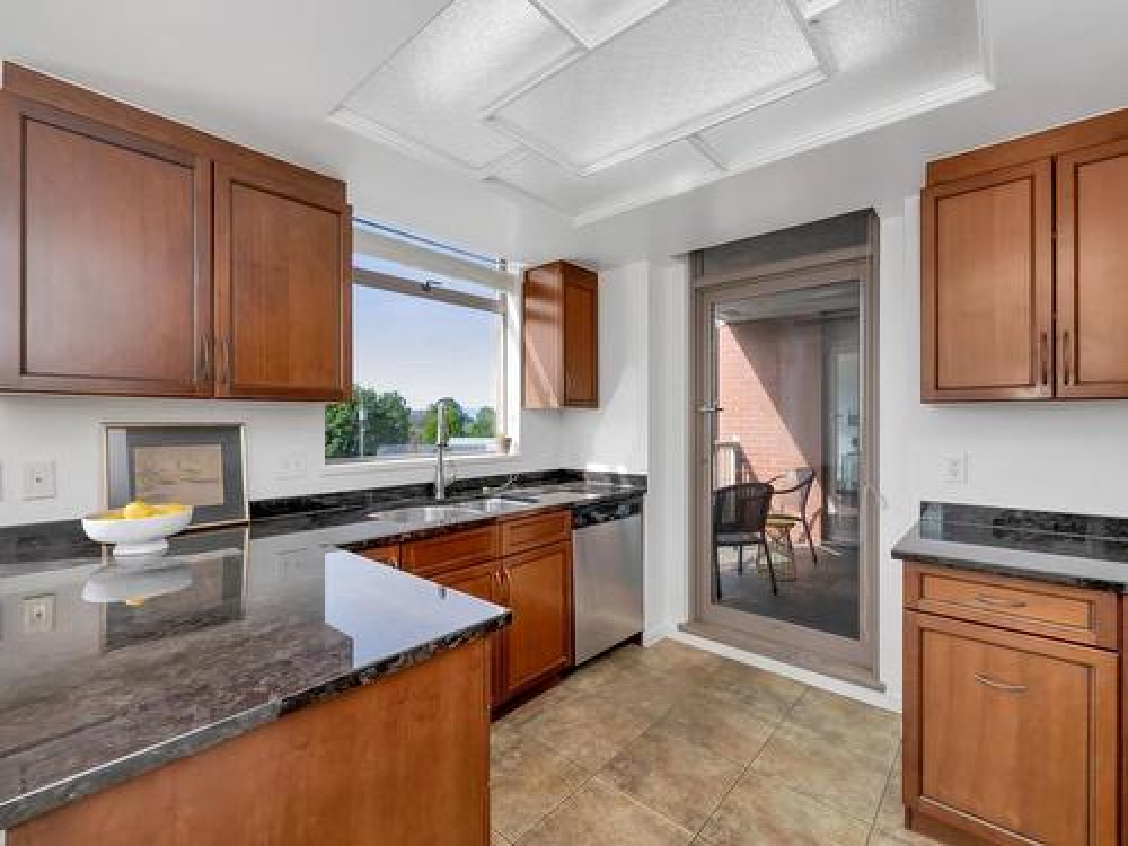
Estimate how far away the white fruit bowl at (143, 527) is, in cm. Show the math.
Opposite edges: (80, 524), (192, 518)
Real span ≈ 33.0 cm
Span in the image = √((192 - 80)² + (524 - 518)²) = 112 px
Focal length ≈ 540 px
Distance from the camera = focal length × real span / span in the image = 540 × 33.0 / 112 = 159.1 cm
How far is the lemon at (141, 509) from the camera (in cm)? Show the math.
Opposite edges: (122, 511), (155, 508)
Real span ≈ 10.0 cm
Span in the image = √((155 - 122)² + (511 - 508)²) = 33 px
Distance from the camera = focal length × real span / span in the image = 540 × 10.0 / 33 = 163.6 cm
